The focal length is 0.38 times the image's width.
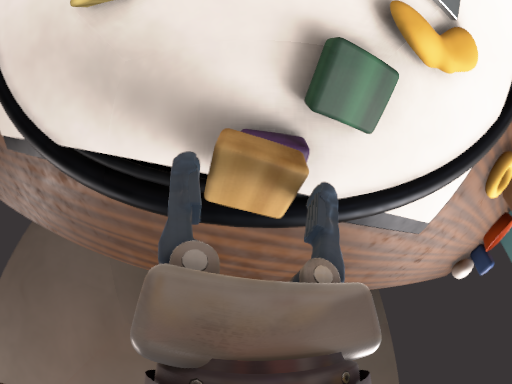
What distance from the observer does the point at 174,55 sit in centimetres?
11.2

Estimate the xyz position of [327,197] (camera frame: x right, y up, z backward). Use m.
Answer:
(0.043, -0.003, -0.111)

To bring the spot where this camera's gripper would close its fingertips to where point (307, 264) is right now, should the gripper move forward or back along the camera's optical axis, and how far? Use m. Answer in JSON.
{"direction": "back", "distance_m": 0.050}

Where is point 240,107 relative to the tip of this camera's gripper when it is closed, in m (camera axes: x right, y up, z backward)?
(-0.013, 0.059, -0.019)

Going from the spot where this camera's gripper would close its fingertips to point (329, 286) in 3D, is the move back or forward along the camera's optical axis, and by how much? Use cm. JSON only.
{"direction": "back", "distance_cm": 7.1}

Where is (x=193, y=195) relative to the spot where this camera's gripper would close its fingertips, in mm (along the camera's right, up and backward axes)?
(-30, -9, 36)

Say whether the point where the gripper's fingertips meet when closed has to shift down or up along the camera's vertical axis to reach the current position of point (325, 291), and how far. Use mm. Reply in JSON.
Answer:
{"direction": "down", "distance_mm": 37}

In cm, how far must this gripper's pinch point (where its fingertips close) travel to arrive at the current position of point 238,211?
8.7

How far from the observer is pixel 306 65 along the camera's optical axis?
0.119 meters

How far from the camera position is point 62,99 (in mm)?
115

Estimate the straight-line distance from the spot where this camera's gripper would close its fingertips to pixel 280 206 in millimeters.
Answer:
28

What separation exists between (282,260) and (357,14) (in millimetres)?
370

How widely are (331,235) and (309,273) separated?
0.097 ft

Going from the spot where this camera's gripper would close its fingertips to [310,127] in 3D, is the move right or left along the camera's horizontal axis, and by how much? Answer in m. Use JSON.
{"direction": "right", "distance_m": 0.045}

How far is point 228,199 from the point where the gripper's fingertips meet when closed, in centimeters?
2.6

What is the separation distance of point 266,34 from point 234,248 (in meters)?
0.302

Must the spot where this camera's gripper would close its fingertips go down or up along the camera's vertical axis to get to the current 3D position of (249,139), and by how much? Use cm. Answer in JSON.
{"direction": "up", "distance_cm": 2.6}

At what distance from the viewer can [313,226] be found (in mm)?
96

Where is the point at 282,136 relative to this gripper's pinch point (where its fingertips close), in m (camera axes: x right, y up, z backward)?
(0.020, 0.036, -0.025)

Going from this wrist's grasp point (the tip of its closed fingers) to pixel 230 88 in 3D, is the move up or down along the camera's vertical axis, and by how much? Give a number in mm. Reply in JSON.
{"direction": "up", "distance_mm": 71}
